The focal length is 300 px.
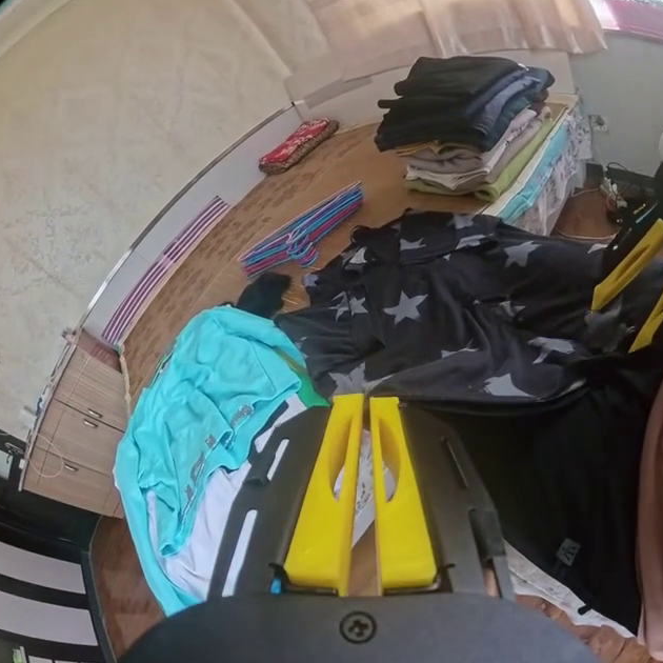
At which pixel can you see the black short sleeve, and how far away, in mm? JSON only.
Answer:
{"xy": [449, 312], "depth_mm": 497}

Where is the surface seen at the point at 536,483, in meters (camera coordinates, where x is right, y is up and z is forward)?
(0.213, -0.151, 0.233)

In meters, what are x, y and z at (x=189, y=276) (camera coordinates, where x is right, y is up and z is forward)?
(-0.854, 0.358, 1.727)

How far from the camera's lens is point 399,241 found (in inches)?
27.59

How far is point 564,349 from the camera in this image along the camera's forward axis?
32.1cm

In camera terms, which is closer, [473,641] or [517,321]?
[473,641]

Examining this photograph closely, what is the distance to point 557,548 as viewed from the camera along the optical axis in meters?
0.183

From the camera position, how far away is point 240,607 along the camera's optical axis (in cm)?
4.0

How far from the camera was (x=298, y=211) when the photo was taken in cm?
129.4

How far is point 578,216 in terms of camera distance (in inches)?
44.12

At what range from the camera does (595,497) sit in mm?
176

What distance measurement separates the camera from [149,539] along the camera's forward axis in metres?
0.479

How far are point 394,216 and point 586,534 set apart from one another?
0.856 meters

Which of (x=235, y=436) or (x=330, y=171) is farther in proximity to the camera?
(x=330, y=171)

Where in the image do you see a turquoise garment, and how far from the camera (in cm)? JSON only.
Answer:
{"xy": [196, 405], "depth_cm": 67.0}

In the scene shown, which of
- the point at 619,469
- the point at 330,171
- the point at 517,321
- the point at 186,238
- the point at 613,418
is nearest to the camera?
the point at 619,469

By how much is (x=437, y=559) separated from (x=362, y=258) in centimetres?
73.2

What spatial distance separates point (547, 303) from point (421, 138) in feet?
1.751

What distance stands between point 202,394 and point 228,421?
157 millimetres
